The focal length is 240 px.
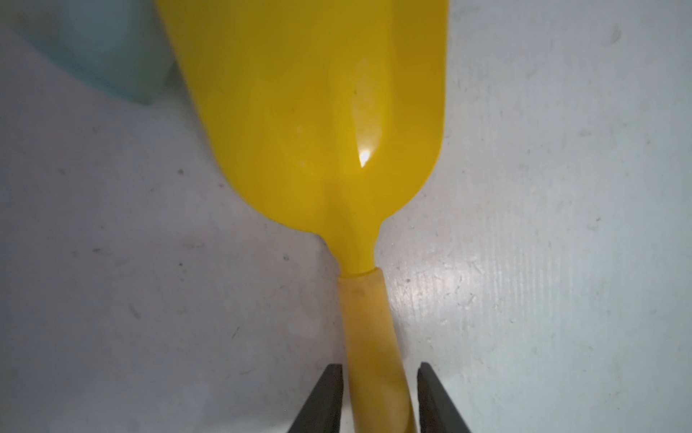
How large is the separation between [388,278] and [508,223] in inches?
2.23

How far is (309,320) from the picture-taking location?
0.309 ft

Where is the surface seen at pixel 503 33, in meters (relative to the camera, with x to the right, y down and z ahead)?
(0.053, -0.069, 0.091)

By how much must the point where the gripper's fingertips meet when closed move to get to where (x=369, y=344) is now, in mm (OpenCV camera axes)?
(2, -14, -15)

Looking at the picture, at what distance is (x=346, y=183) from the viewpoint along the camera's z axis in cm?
8.2

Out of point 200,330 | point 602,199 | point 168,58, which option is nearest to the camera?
point 168,58

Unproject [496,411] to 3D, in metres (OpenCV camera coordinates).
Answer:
(0.066, 0.084, 0.119)

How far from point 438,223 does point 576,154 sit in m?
0.069

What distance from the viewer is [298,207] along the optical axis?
0.082 meters

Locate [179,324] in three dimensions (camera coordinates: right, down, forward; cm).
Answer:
(-6.6, 3.2, 8.6)

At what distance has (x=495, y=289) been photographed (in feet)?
0.356

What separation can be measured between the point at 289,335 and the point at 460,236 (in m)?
0.078

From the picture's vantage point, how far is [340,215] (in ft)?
0.270

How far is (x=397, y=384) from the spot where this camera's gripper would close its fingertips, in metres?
0.018

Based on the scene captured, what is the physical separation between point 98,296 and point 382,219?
0.327 ft

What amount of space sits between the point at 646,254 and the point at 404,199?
5.33 inches

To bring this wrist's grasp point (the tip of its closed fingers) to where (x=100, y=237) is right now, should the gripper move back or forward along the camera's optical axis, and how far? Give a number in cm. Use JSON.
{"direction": "back", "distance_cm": 1.7}

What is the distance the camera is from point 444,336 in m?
0.107

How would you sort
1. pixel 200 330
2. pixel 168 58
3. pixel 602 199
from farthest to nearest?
pixel 602 199 → pixel 200 330 → pixel 168 58

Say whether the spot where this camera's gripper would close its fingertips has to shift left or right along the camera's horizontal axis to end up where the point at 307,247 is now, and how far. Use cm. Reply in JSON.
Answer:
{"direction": "left", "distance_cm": 2.1}

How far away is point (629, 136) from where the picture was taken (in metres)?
0.110

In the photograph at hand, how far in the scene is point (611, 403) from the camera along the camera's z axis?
0.444 ft

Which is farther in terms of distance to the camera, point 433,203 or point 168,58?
point 433,203

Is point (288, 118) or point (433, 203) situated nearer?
point (288, 118)

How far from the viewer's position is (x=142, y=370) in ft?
0.283
